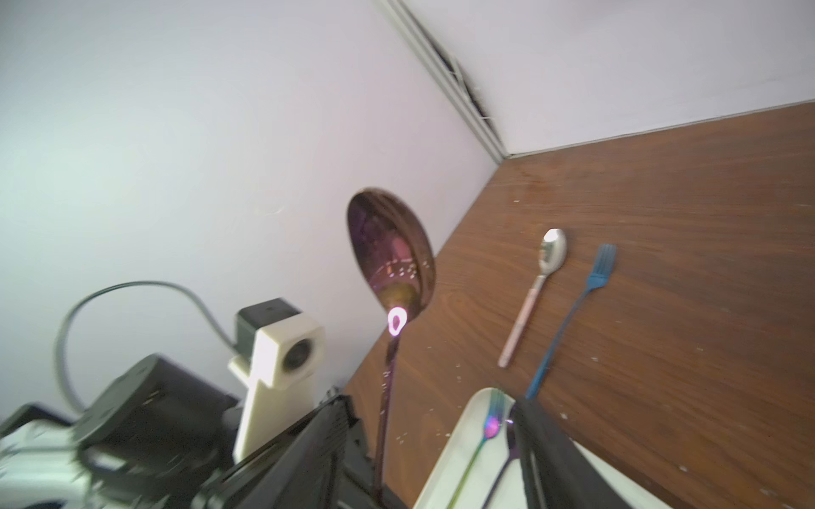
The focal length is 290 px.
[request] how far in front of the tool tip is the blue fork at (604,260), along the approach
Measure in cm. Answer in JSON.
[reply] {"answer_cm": 25.9}
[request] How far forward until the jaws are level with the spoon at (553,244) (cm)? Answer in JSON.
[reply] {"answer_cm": 31.0}
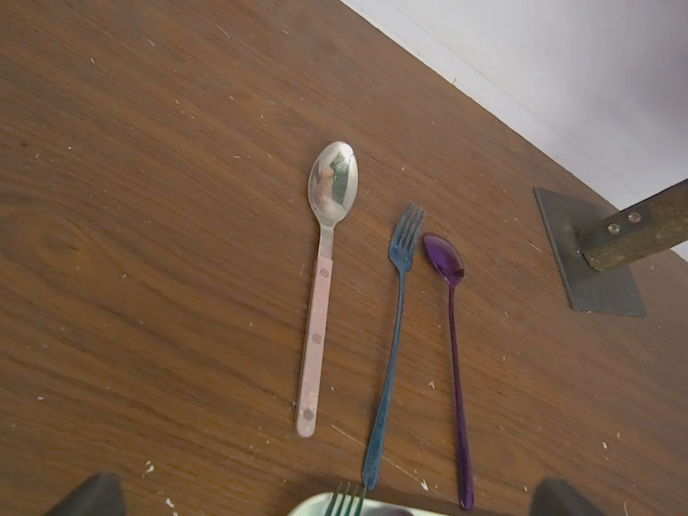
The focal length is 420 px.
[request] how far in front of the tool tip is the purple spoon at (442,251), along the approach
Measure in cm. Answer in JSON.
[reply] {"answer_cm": 28.7}
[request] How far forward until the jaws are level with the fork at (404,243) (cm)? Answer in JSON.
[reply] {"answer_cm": 28.3}
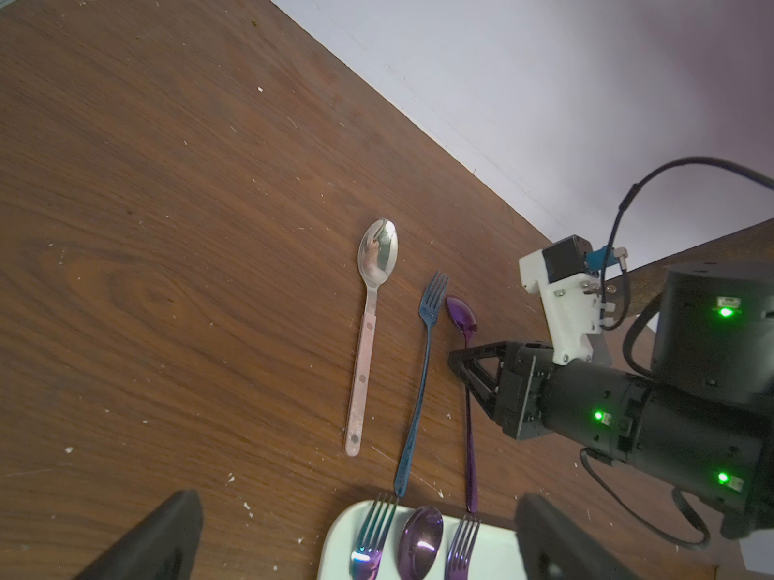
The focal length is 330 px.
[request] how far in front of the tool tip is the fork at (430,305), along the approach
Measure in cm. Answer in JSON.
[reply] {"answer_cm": 27.2}
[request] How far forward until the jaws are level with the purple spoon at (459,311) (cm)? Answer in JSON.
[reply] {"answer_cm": 27.8}
